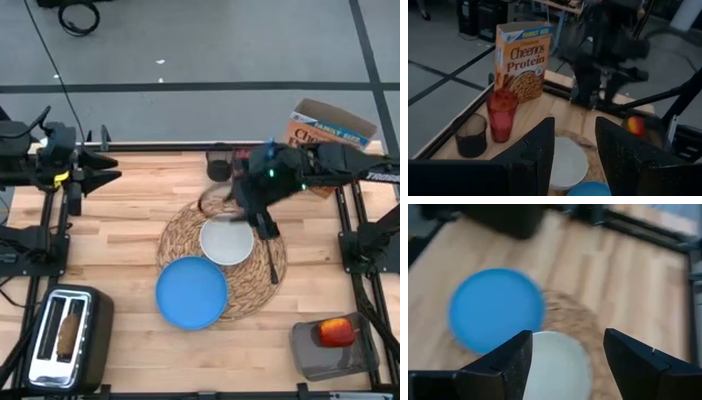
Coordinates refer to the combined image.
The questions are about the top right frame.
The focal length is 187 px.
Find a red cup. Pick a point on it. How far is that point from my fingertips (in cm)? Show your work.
Where the fingertips would meet: at (578, 126), depth: about 11.0 cm
Red cup: at (501, 113), depth: about 50.3 cm
Forward = object depth - fingertip depth = 50.3 - 11.0 = 39.3 cm
Right of the fingertips: about -17.3 cm
Down from the fingertips: about 3.3 cm
Straight-line distance = sqrt(forward^2 + right^2 + down^2) = sqrt(39.3^2 + (-17.3)^2 + 3.3^2) = 43.1 cm
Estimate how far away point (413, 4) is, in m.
3.337
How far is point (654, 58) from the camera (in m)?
3.923
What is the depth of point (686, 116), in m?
2.503
